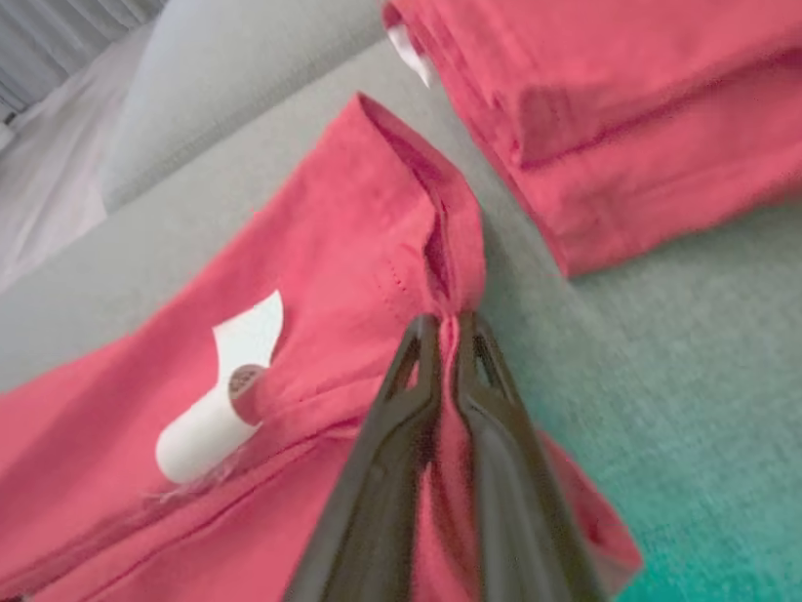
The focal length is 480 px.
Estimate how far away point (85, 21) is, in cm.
285.9
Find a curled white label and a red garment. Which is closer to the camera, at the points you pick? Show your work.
Curled white label: pixel (216, 406), depth ≈ 11.5 cm
Red garment: pixel (108, 447), depth ≈ 14.0 cm
Compare the depths: 11.5 < 14.0
Closer: curled white label
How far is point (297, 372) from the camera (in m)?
0.120
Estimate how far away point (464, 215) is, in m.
0.130
